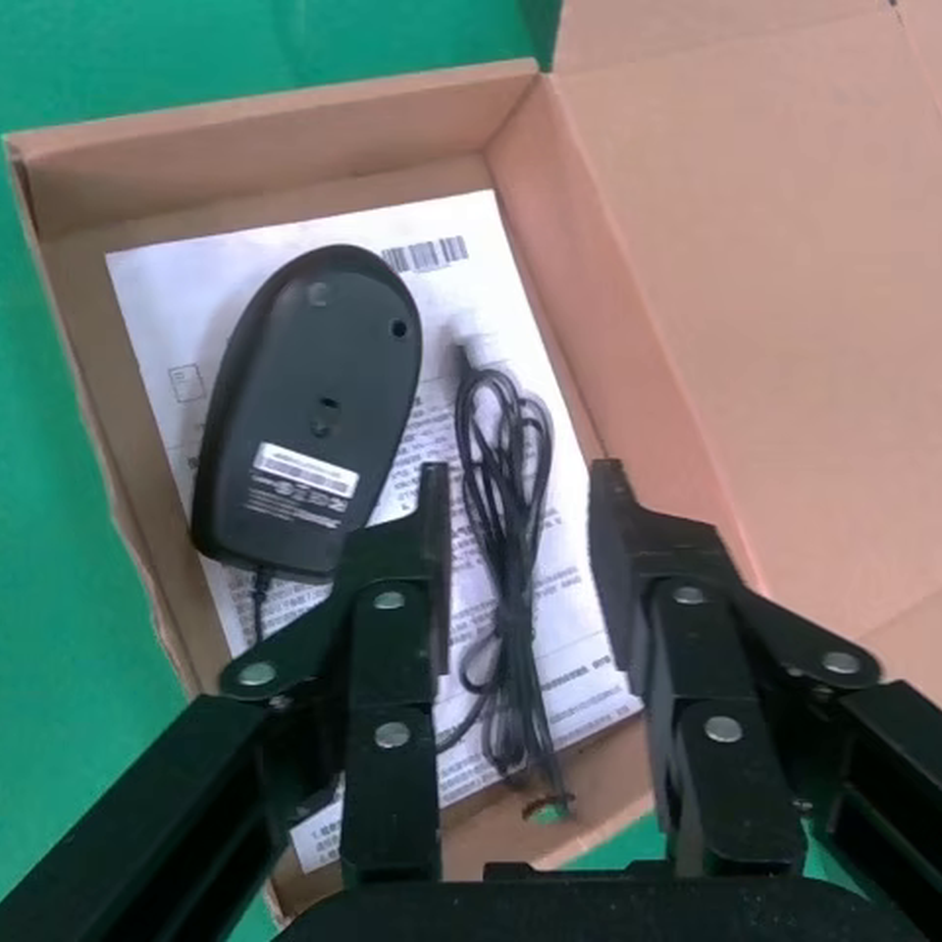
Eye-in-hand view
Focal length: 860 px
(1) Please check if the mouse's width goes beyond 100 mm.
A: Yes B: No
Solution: B
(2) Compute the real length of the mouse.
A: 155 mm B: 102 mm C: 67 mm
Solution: B
